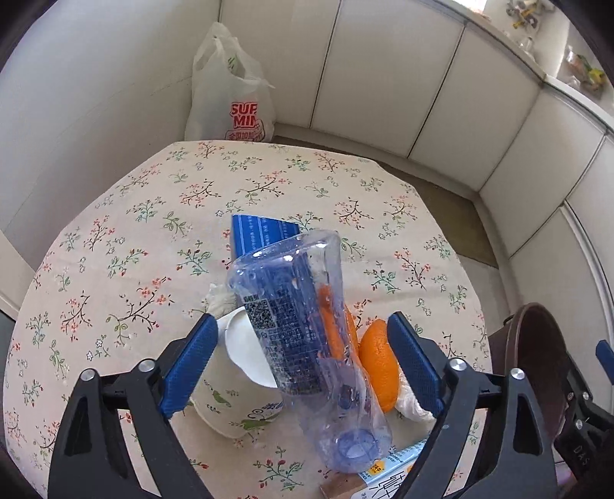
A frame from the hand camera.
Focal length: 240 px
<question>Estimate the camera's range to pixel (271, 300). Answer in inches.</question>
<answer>3.5 inches from the camera.</answer>
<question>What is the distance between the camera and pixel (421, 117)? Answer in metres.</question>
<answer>Approximately 0.678 metres.</answer>
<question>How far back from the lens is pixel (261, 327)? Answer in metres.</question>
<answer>Somewhere near 0.091 metres.</answer>
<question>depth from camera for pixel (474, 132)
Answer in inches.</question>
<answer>Roughly 25.4 inches from the viewpoint.</answer>
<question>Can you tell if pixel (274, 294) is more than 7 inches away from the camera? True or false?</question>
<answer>False.</answer>
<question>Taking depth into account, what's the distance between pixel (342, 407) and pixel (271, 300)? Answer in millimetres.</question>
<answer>Close to 64 millimetres.</answer>
